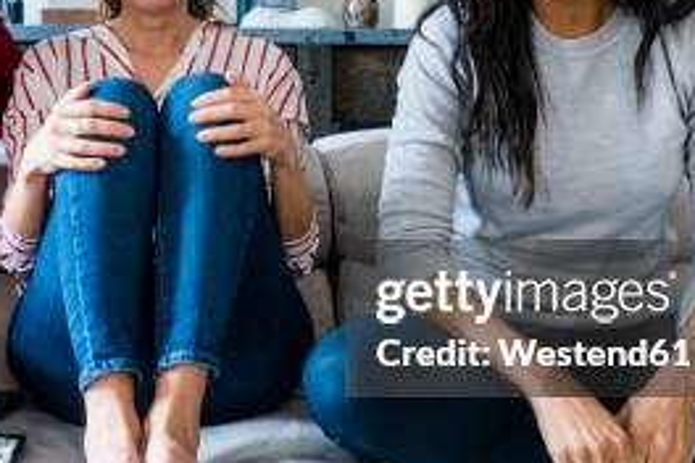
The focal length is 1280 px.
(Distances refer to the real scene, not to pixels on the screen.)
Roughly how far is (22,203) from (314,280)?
495mm

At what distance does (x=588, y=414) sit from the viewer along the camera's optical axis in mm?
1258

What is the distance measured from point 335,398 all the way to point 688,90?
525mm

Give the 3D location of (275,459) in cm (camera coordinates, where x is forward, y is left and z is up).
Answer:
(134, 8, -23)

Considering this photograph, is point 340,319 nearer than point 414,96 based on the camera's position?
No

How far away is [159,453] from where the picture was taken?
3.93 ft

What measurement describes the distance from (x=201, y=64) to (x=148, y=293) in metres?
0.38

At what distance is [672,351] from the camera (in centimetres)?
134

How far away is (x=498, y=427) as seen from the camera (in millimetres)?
1282

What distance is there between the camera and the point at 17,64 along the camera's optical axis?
65.7 inches

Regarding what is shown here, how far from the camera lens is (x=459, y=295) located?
1.35m

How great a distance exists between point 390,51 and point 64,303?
1.24 meters

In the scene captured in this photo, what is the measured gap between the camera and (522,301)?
1.43 m

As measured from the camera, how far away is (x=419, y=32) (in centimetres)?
150

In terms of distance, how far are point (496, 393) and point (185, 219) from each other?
35 cm

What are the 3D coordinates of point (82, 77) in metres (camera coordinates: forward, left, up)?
(1.56, 0.33, 0.19)

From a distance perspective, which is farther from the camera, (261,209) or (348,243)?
(348,243)

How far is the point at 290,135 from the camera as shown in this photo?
1.50 m

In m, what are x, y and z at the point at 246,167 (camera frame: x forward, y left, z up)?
(1.33, 0.11, 0.07)

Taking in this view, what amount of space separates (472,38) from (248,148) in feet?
1.00

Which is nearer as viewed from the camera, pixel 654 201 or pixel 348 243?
pixel 654 201
